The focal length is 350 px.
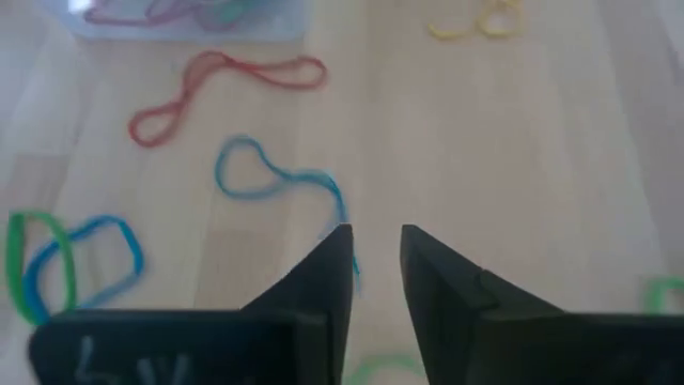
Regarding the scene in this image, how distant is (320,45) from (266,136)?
0.085 m

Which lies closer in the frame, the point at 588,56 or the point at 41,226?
the point at 41,226

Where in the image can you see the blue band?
(271, 183)

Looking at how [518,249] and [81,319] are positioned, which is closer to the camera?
[81,319]

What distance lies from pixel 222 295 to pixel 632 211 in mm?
262

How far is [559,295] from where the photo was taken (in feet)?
0.665

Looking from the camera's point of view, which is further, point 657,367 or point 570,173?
point 570,173

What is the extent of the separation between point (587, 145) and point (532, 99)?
0.159ft

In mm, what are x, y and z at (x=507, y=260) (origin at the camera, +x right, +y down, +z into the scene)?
(101, 41, 208)

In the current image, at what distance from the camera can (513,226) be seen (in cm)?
21.6

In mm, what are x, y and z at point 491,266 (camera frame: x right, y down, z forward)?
(91, 45, 207)

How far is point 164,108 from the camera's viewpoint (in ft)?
0.763

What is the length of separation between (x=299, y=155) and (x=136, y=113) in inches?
4.48

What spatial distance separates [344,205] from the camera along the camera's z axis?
215mm

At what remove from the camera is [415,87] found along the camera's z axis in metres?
0.249

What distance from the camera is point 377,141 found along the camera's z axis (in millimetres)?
232

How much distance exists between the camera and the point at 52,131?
0.733 ft

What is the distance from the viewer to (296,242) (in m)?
0.206
